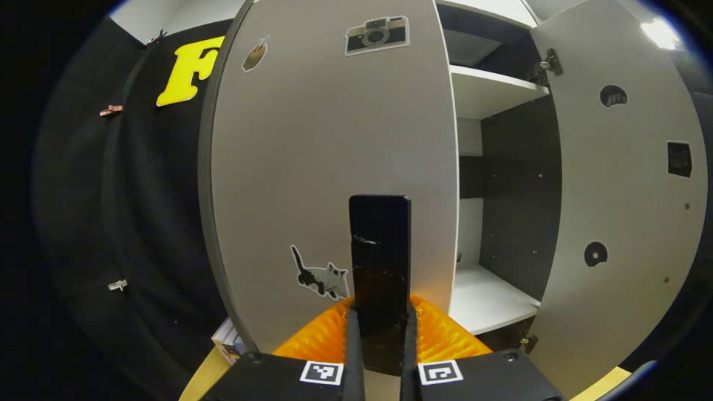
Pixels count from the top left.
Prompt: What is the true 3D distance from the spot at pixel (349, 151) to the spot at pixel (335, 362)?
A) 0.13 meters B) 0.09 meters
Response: A)

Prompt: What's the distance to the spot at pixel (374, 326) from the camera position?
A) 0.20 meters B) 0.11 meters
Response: B)

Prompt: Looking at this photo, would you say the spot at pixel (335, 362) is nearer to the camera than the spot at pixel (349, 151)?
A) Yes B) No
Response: A)

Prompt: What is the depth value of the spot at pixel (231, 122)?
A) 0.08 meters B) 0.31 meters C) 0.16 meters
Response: C)

